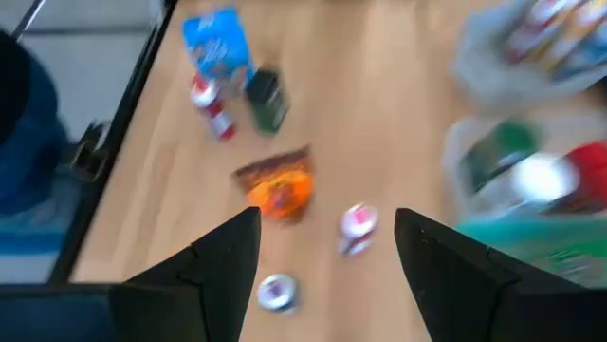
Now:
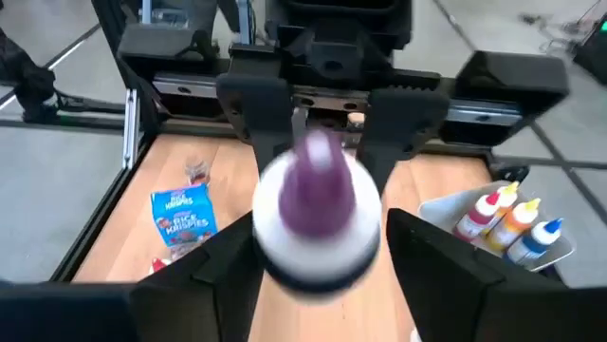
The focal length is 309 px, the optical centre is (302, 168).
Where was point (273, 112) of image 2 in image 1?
out of view
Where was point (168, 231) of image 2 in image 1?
[202, 61]
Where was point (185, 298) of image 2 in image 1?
on the gripper
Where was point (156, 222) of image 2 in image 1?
[189, 51]
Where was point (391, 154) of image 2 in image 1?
moved
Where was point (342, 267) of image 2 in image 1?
moved
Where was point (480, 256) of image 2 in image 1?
on the gripper
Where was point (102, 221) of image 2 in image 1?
[146, 74]
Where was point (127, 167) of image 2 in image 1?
[158, 24]
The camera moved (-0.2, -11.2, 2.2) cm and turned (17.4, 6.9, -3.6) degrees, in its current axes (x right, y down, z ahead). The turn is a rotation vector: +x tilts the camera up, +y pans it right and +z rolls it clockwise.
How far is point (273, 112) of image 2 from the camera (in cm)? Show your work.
Match in image 1: out of view, so can't triangulate
Estimated depth ≈ 12.7 cm
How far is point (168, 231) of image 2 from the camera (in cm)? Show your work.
Match in image 1: (202, 61)
Lens distortion: small
Without the rotation = (202, 61) rotated by (-17.4, -6.9, 3.6) degrees = (170, 149)
Parallax in y = 149 - 231 = -82 px
Pixels from centre = 149 - 168 = -19 px
Depth = (focal length * move down - pixels from centre * move ahead) / parallax = (309 * (-11.2) - (-19) * 2.2) / (-82) = (-3460.8 - (-41.8)) / (-82) = -3419 / (-82) = 41.7 cm
